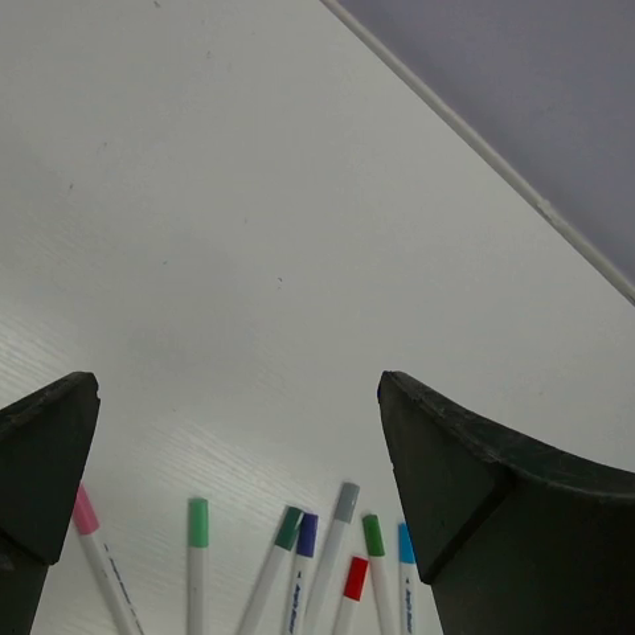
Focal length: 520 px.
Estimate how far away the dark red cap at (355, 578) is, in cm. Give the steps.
True size ≈ 3.0 cm
Edge pixels: (351, 598), (361, 558)
Apparent size = √((361 − 351)² + (598 − 558)²) = 41 px
Distance = focal length × true size / apparent size = 520 × 3.0 / 41 = 38.0 cm
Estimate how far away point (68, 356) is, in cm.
33.6
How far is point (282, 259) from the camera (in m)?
0.421
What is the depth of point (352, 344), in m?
0.439
